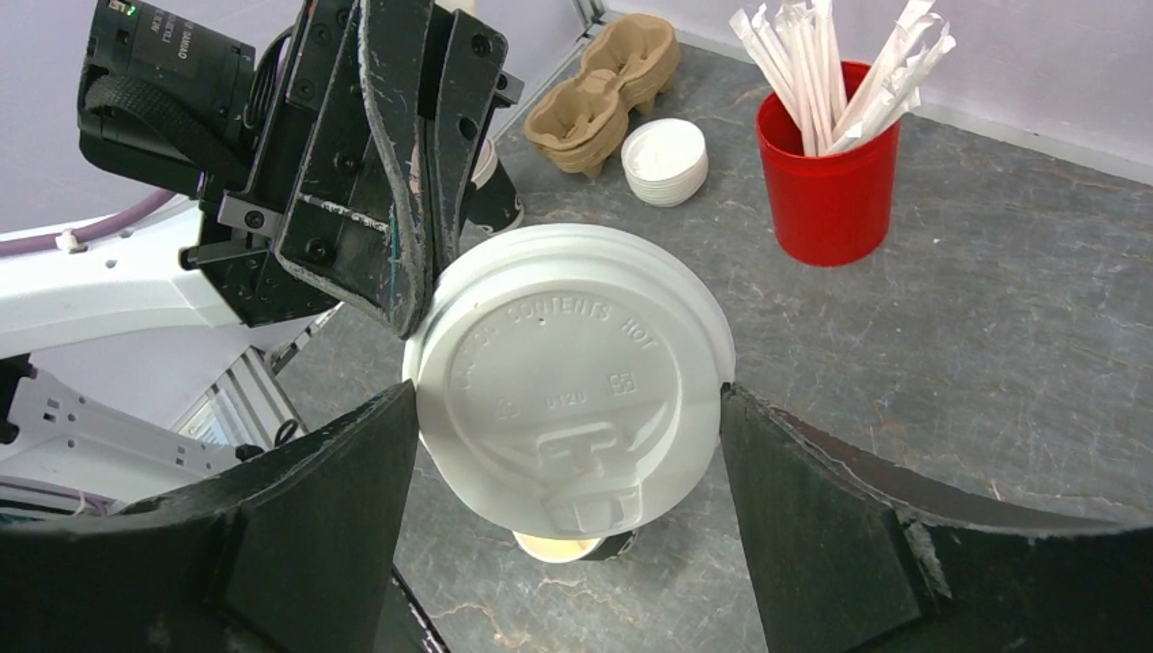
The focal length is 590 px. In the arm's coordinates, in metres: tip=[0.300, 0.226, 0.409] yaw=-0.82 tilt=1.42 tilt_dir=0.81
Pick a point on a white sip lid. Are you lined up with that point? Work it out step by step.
White sip lid: pixel (570, 357)
Going straight down, the gripper lands at: (567, 394)
Gap right in the picture ~ 0.006 m
Gap up in the picture ~ 0.004 m
Picture right, in the arm's axes = (cos(yaw), sin(yaw)) = (cos(-0.82), sin(-0.82)) = (0.682, -0.731)
Picture up, in the arm's axes = (-sin(yaw), cos(yaw)) = (0.731, 0.682)
Move = gap right * picture right + gap up * picture up = 0.006 * (0.682, -0.731) + 0.004 * (0.731, 0.682) = (0.007, -0.002) m
Target = tip + move = (0.300, 0.226) + (0.007, -0.002) = (0.307, 0.224) m
Length of the move = sqrt(0.007**2 + (-0.002)**2) = 0.007 m
Lined up (within 0.02 m)? 0.007 < 0.02, so yes
